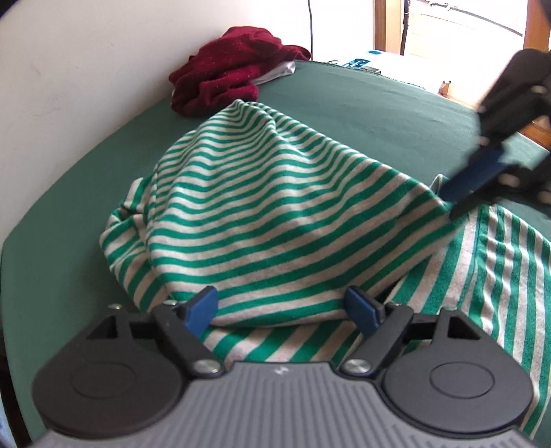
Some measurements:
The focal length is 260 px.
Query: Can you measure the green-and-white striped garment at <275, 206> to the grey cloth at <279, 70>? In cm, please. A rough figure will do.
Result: About 37 centimetres.
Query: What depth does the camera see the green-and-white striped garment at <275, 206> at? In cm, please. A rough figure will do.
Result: About 18 centimetres.
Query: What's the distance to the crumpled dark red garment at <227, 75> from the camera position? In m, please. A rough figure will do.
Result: About 0.35 metres.
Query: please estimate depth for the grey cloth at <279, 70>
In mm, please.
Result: About 419 millimetres.
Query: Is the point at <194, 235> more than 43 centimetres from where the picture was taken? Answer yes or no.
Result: No.
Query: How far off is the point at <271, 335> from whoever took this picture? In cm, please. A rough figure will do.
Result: About 14 centimetres.
